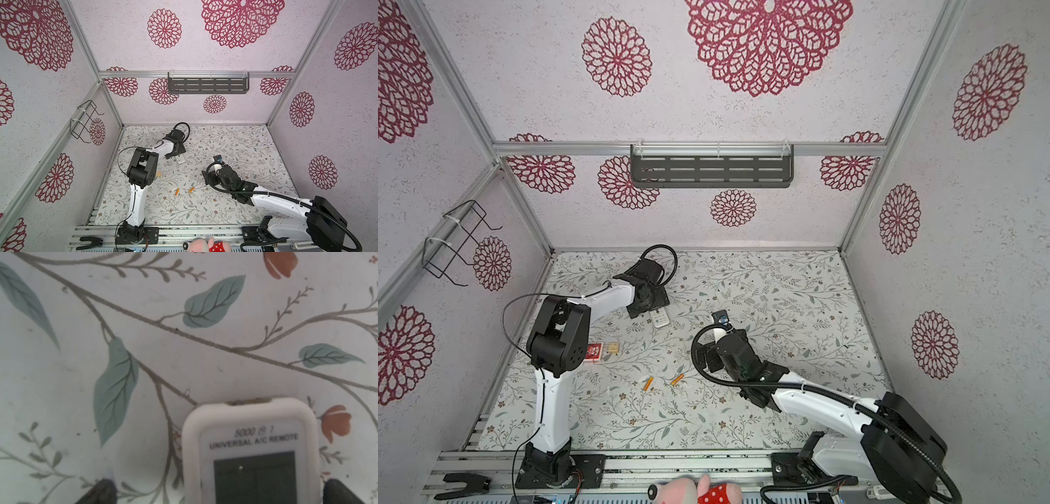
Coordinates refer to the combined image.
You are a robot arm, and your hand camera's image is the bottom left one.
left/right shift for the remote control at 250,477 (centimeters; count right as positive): 1.2
